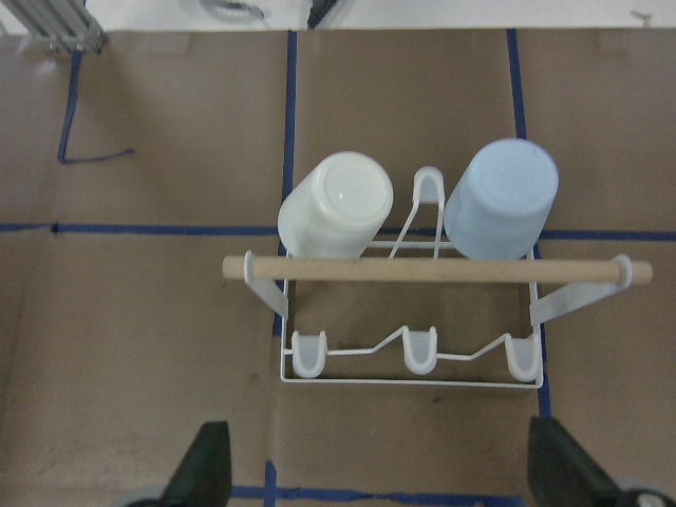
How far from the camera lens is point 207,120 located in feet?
1.695

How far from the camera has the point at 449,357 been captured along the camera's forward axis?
438 millimetres

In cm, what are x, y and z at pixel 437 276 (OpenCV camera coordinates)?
(5.4, 1.5, 28.3)

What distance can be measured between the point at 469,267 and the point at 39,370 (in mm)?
412

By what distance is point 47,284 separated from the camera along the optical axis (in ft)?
1.571

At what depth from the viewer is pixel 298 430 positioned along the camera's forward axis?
1.422 ft

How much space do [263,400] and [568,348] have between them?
279mm

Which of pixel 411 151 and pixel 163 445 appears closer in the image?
pixel 163 445

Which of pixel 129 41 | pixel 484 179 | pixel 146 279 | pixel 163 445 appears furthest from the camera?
pixel 129 41

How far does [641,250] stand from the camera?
0.459 metres

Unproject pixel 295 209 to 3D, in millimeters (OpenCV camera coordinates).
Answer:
(-33, -28, 336)

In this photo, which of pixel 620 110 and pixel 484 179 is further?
pixel 620 110

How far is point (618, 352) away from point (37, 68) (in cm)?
66.8

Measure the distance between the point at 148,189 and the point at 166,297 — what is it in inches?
4.54

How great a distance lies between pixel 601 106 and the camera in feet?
1.638

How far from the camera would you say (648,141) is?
0.487 m

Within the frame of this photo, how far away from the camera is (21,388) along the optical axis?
454 millimetres

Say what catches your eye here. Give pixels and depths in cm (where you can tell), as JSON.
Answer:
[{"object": "wooden dowel", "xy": [423, 269], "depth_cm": 28.3}, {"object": "white cup", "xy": [335, 206], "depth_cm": 31.2}, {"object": "white wire rack", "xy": [412, 378]}, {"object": "light blue IKEA cup", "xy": [499, 200], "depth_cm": 33.4}]
